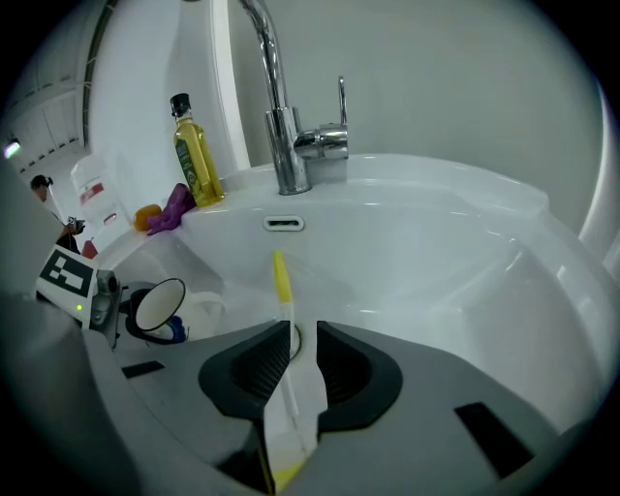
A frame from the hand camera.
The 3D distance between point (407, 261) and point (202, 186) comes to 316 mm.
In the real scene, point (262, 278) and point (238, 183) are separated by 182 mm, point to point.
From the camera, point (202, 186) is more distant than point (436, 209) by 91 mm.
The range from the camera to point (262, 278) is 221 mm.
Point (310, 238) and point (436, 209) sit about 135 mm from each other.
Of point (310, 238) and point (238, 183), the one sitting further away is point (238, 183).
